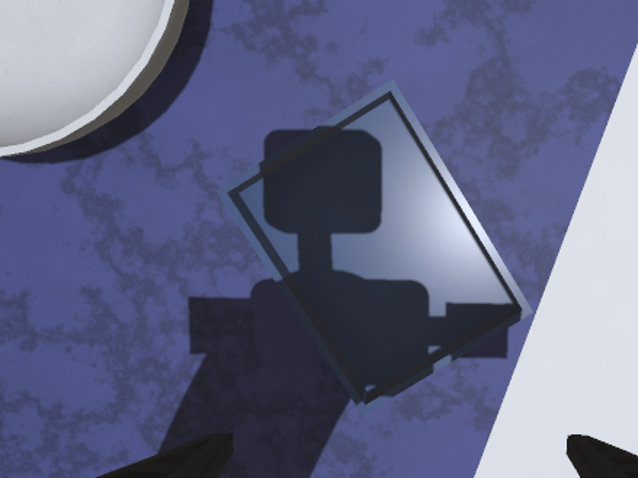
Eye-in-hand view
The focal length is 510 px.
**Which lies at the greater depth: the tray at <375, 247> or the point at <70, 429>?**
point at <70, 429>

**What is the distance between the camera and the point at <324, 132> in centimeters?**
22.9

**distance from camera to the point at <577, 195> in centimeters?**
22.4

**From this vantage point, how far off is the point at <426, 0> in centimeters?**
23.1

